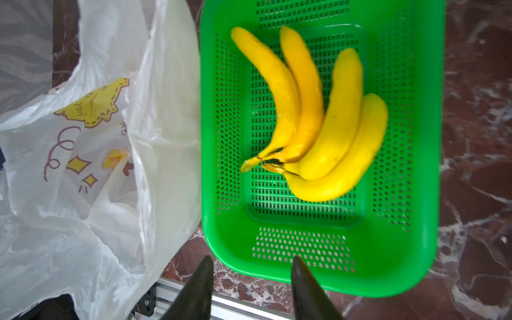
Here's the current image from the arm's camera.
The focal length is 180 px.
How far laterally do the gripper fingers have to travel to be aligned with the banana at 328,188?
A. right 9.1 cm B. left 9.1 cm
A

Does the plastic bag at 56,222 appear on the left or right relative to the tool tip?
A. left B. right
A

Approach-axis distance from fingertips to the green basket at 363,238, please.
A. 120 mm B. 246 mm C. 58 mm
A

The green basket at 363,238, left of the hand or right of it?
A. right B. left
A

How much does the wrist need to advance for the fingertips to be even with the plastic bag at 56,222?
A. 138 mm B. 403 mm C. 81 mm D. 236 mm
C

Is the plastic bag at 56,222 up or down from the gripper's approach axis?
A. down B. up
A

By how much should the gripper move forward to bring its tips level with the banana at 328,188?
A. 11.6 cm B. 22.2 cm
A

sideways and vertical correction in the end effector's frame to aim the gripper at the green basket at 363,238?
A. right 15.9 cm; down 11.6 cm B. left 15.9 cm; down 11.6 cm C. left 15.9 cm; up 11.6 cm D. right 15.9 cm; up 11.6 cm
A

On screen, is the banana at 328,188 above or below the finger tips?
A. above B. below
A

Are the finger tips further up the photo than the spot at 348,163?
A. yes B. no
B

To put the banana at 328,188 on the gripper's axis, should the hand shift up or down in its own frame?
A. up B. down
B

